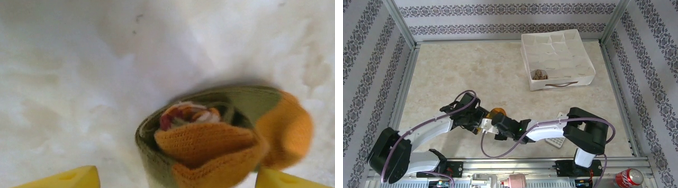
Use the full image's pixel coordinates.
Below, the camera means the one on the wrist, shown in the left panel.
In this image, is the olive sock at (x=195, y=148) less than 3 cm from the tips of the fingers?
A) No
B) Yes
B) Yes
